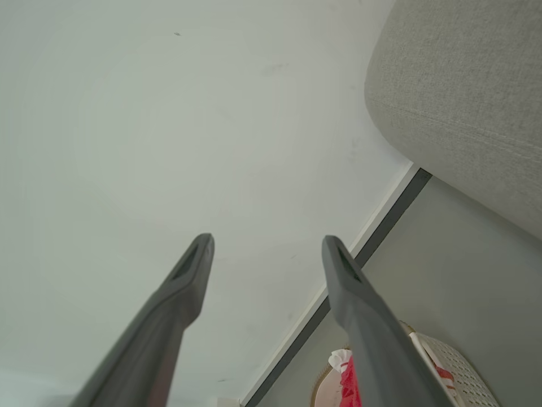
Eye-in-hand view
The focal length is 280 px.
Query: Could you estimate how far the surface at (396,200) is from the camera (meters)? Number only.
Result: 0.650
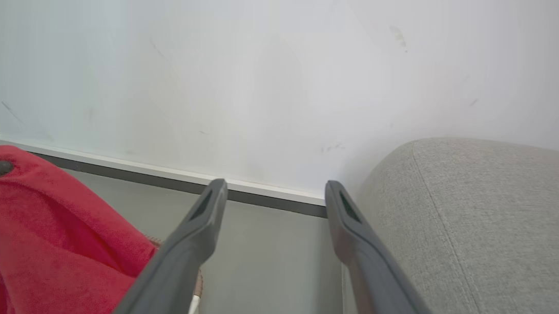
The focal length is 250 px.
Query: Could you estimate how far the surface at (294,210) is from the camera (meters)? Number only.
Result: 0.643
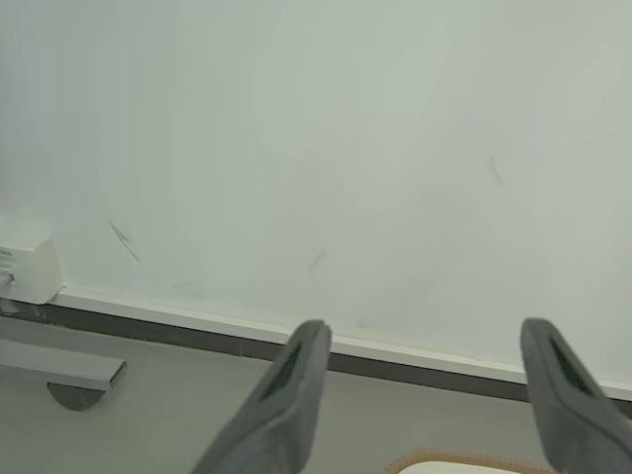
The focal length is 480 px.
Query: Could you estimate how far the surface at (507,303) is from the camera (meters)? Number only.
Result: 0.647
